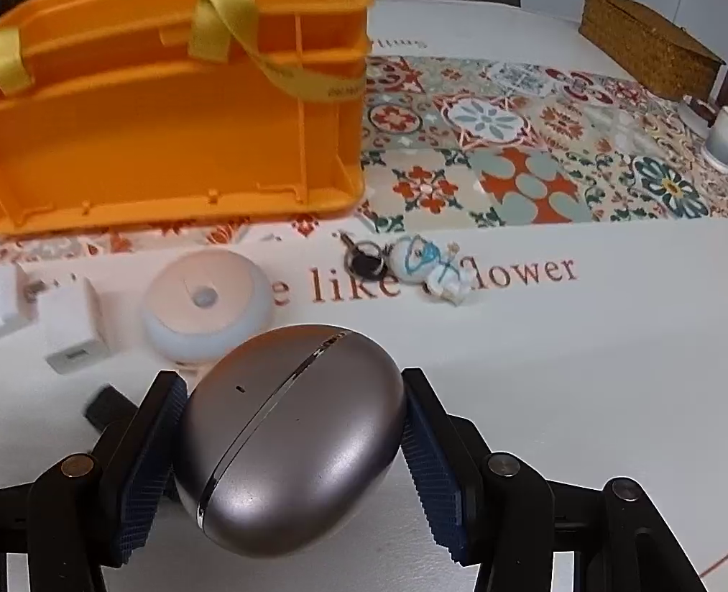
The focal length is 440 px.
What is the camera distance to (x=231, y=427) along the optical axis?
90 millimetres

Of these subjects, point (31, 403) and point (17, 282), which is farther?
point (17, 282)

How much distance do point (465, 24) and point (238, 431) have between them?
697 mm

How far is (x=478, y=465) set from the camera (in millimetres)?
80

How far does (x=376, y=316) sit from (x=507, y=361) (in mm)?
80

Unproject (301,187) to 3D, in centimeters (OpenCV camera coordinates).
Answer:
(-3.9, -6.9, 27.6)

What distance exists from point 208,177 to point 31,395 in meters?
0.18

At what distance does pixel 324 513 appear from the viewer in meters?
0.09

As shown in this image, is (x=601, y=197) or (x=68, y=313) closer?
(x=68, y=313)

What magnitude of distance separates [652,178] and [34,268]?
54.9cm

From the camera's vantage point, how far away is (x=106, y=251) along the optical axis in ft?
0.86

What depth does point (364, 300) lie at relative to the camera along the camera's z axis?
257 mm

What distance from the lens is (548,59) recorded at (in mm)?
529

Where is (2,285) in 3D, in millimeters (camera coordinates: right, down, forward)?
(-234, -3, 219)

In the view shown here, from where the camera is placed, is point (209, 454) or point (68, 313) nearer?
point (209, 454)

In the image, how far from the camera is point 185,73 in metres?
0.19

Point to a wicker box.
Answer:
(650, 48)

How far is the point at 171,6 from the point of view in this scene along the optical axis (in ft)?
0.96
